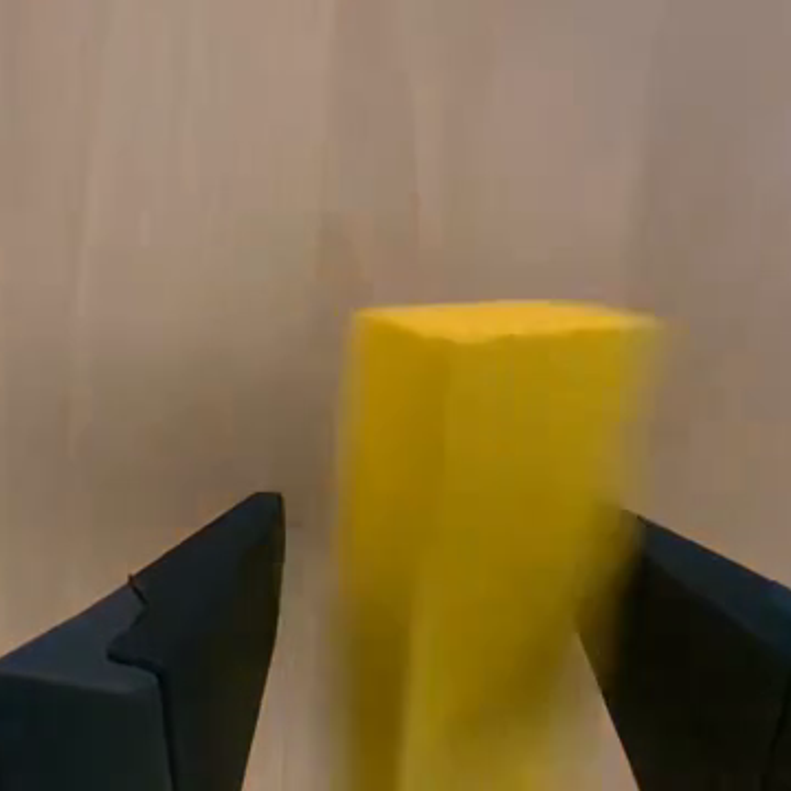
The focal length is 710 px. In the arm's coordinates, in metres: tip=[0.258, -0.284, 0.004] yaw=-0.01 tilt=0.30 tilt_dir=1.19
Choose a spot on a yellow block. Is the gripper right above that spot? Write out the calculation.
Yellow block: pixel (480, 548)
Spot straight below the gripper: (410, 524)
Error right in the image ~ 0.002 m
Error up in the image ~ 0.004 m
Image right, in the arm's axes = (cos(yaw), sin(yaw)) = (cos(-0.01), sin(-0.01)) = (1.000, -0.010)
Image up, in the arm's axes = (-sin(yaw), cos(yaw)) = (0.010, 1.000)
Move = error right * image right + error up * image up = 0.002 * (1.000, -0.010) + 0.004 * (0.010, 1.000) = (0.002, 0.004) m
Target = tip + move = (0.258, -0.284) + (0.002, 0.004) = (0.260, -0.280) m
Distance to move = sqrt(0.002**2 + 0.004**2) = 0.004 m
Lined up (within 0.02 m)? 0.004 < 0.02, so yes
